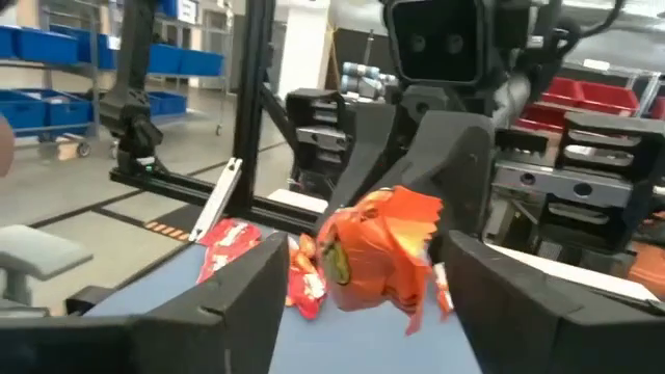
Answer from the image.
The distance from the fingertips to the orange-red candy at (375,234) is 0.020 m.
